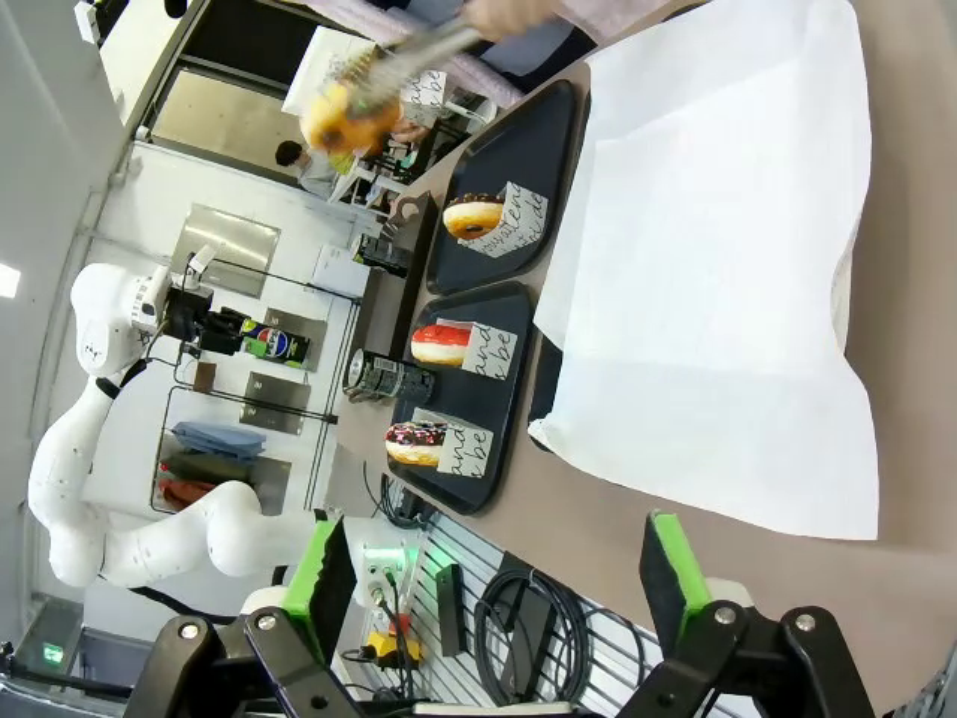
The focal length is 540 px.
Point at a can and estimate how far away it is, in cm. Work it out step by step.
Pixel: (374, 374)
Opposite edges: (347, 370), (430, 395)
Apparent size = sqrt((430 - 347)^2 + (395 - 370)^2) = 87 px
Real size: about 12.1 cm
Depth = focal length * real size / apparent size = 540 * 12.1 / 87 = 75.1 cm
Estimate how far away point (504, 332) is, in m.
0.570
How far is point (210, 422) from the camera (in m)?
3.595
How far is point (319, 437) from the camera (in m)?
3.918
